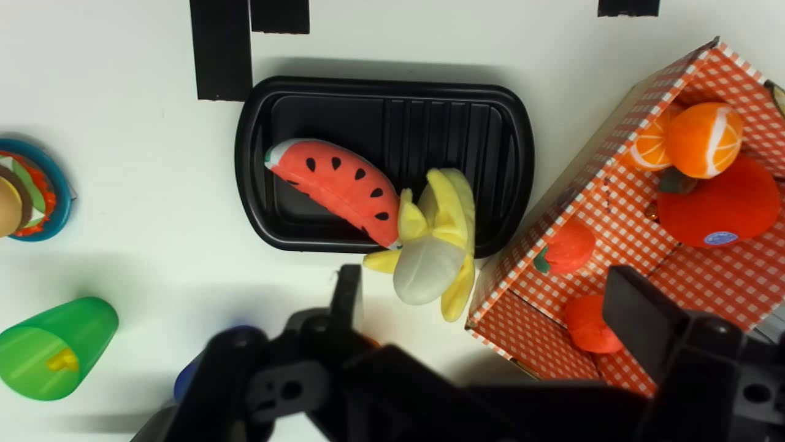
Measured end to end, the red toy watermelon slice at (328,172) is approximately 11.3 cm.
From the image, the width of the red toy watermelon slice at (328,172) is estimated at 5.3 cm.
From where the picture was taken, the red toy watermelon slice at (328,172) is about 37.0 cm away.
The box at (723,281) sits 37.5 cm from the camera.
